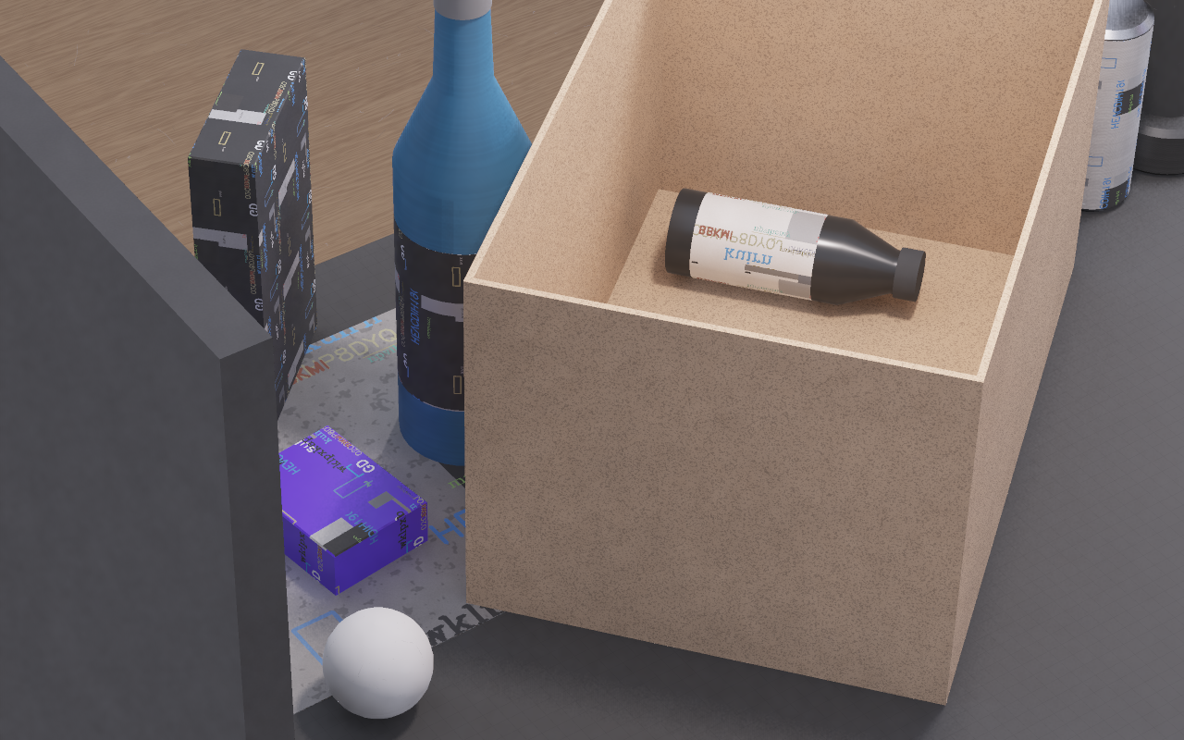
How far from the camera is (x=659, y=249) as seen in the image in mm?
2092

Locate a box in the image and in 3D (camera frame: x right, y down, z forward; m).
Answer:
(345, 511), at (-0.132, 0.076, 1.873)

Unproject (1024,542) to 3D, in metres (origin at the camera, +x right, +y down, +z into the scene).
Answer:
(0.236, 0.094, 1.907)

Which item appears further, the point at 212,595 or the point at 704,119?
the point at 704,119

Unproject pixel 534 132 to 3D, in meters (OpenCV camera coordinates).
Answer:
(-0.054, -0.220, 3.249)

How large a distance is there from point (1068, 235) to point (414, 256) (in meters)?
0.395

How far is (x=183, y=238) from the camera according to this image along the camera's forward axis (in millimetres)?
3121

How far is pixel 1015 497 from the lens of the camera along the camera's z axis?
76.19 inches

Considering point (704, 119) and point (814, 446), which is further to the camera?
point (704, 119)

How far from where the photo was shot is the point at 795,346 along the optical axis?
1.688 metres

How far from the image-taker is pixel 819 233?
79.76 inches

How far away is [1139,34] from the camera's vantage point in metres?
2.049

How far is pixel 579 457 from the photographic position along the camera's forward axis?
1774 mm

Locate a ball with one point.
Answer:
(377, 663)

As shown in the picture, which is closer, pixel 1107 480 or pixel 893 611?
pixel 893 611

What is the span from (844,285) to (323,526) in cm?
35.7

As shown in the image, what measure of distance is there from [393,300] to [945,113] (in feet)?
1.119

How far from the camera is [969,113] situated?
203.7cm

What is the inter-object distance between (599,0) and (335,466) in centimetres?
157.8
